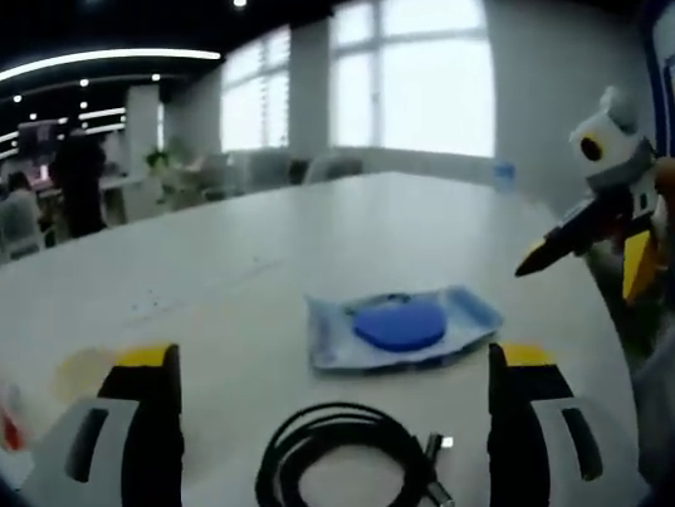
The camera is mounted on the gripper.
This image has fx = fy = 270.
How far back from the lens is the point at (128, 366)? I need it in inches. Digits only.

2.6

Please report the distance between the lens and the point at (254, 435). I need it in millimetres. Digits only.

161

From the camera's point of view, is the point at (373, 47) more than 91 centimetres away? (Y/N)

Y

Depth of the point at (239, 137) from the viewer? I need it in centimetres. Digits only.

362.3

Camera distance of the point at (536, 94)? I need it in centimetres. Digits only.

136.4

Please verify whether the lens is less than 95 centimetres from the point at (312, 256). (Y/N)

Y

